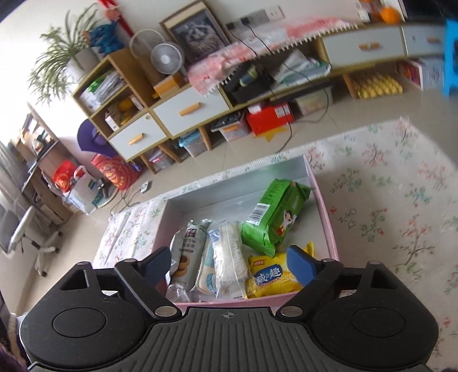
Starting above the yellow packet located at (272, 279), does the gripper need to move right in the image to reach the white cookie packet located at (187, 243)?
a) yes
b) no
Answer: b
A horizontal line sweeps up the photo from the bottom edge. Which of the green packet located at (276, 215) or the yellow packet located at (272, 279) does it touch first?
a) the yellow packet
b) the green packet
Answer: a
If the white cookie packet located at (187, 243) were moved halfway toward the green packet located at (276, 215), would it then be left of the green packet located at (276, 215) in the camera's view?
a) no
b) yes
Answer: b
